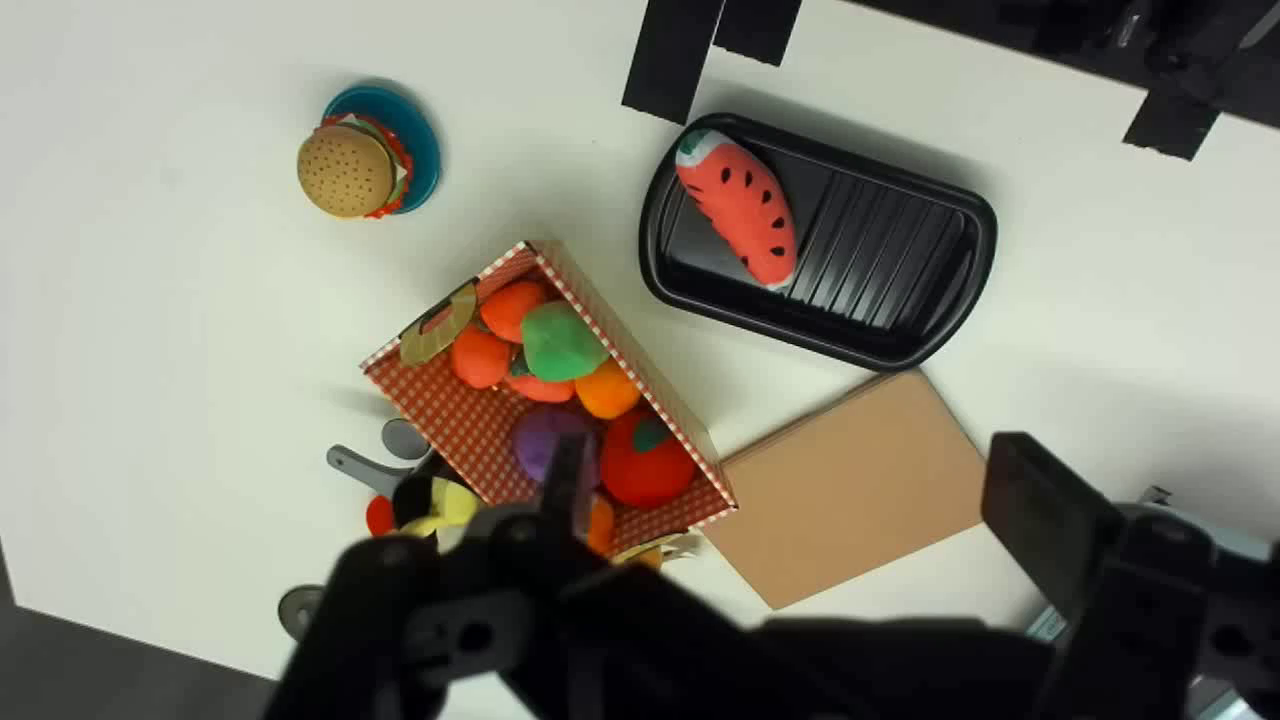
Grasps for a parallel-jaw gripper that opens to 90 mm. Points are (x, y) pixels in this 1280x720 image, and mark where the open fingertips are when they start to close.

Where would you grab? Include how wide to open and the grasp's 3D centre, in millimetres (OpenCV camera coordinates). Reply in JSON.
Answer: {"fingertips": [[708, 244], [779, 156]], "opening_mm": 81, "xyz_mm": [72, -115, 528]}

